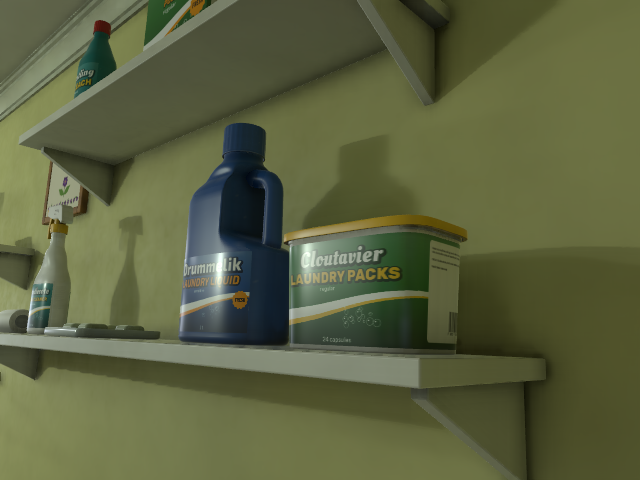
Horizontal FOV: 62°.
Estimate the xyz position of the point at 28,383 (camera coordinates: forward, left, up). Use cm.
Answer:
(141.2, 77.8, -38.3)

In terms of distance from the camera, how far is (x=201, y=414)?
872 mm

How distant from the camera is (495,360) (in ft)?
1.420

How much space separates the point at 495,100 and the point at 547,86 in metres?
0.057

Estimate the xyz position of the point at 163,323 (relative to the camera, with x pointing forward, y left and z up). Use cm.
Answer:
(99.8, 29.5, -15.7)

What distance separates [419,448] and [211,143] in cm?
65.0

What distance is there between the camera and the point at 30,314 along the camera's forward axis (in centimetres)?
106.3

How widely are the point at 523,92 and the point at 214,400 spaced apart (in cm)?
63.8

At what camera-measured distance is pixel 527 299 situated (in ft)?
1.750

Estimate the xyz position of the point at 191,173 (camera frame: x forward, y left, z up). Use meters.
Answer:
(1.015, 0.246, 0.128)

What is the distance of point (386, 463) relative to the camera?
615 mm

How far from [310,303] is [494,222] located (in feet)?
0.723

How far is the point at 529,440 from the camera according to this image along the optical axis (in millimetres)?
510

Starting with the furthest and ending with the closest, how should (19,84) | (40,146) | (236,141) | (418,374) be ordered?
(19,84), (40,146), (236,141), (418,374)

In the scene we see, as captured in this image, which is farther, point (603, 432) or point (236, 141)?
point (236, 141)

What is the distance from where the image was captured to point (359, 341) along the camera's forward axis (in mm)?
469

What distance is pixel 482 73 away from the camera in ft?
2.005

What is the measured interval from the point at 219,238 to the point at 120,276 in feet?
1.956

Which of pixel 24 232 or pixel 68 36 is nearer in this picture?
pixel 68 36

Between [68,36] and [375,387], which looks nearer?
[375,387]

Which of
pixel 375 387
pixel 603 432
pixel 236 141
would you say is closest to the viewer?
pixel 603 432

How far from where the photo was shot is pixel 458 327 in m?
0.580

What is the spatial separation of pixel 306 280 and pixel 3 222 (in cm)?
166.4
